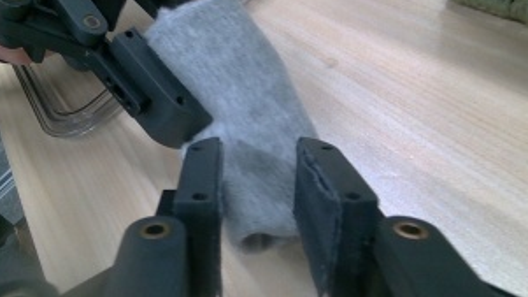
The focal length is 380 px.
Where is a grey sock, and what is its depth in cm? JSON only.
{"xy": [206, 37], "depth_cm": 11.9}
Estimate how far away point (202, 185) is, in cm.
7.7
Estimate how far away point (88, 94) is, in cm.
21.5
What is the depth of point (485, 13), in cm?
14.5
